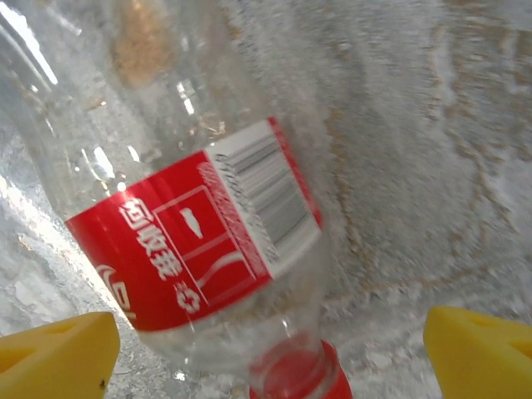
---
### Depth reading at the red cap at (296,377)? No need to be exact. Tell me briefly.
Roughly 0.10 meters from the viewpoint.

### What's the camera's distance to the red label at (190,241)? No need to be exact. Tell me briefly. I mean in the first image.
It's about 0.06 meters away.

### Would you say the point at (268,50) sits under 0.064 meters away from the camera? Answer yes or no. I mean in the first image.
No.

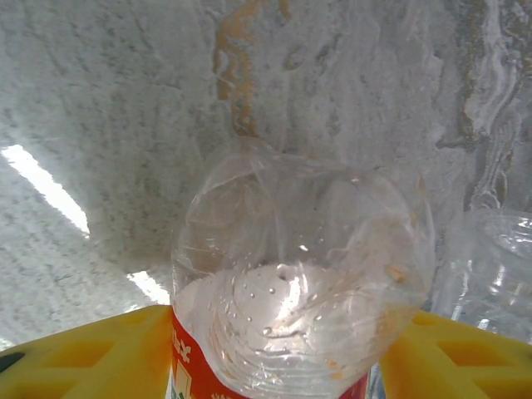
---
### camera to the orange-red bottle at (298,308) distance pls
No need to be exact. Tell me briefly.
It's about 0.07 meters away.

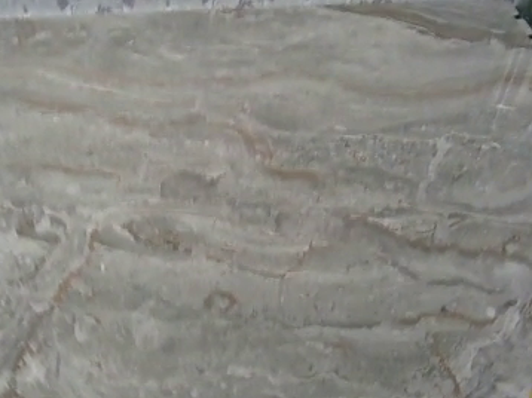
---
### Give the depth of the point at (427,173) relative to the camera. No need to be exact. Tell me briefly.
It's roughly 0.33 meters from the lens.

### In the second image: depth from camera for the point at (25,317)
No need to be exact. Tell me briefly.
0.10 meters.

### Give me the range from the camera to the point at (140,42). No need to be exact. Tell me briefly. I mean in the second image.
I'd say 0.08 meters.

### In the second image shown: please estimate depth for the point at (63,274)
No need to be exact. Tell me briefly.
Roughly 0.10 meters from the viewpoint.

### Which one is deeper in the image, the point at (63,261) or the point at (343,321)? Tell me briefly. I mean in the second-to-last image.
The point at (63,261), I'd say.

